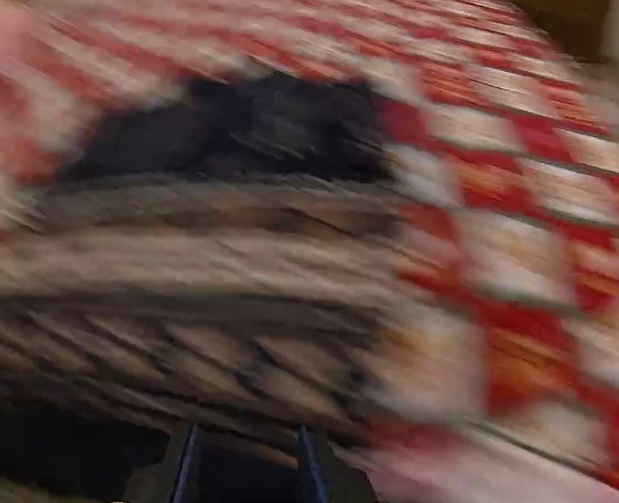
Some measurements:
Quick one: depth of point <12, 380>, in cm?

30.8 centimetres

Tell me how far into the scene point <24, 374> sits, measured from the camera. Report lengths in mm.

312 millimetres

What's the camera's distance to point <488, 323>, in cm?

31.7 centimetres

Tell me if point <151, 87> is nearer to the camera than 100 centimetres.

Yes

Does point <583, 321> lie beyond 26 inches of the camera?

No

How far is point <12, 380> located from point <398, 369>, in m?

0.351 metres

